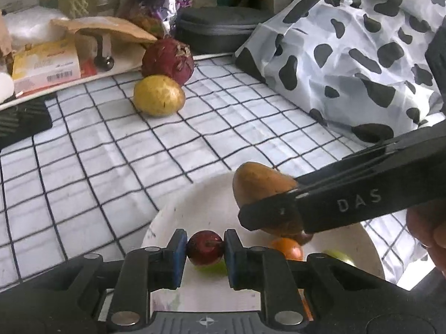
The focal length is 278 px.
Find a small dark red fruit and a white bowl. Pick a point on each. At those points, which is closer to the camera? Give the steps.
Small dark red fruit: at (205, 247), depth ≈ 13.5 cm
White bowl: at (194, 204), depth ≈ 23.0 cm
Compare the depths: 13.5 < 23.0
Closer to the camera: small dark red fruit
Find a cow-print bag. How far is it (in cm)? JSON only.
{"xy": [357, 48], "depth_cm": 43.7}
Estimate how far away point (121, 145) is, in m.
0.297
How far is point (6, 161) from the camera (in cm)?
25.5
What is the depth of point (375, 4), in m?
0.473
